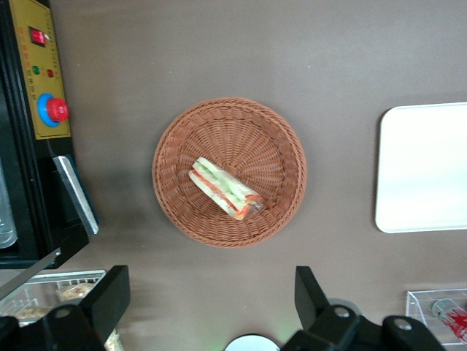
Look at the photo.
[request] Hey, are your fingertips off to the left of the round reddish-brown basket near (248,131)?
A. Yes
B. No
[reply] A. Yes
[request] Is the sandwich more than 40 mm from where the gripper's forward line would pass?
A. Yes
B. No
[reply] B. No
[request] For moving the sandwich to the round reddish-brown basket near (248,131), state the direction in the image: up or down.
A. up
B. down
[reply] A. up
